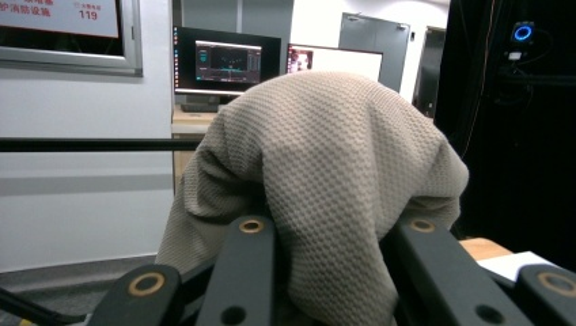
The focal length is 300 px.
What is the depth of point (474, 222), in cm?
161.5
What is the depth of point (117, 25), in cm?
110.4
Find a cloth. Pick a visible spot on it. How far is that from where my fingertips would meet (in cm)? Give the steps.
Where the fingertips would meet: at (313, 182), depth ≈ 11.4 cm
Cloth: at (321, 143), depth ≈ 7.2 cm
Ahead = object depth - fingertip depth = 7.2 - 11.4 = -4.2 cm
Right of the fingertips ≈ -0.2 cm
Down from the fingertips ≈ -1.2 cm
Distance = sqrt(ahead^2 + right^2 + down^2) = sqrt((-4.2)^2 + (-0.2)^2 + (-1.2)^2) = 4.4 cm
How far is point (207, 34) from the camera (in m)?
1.603
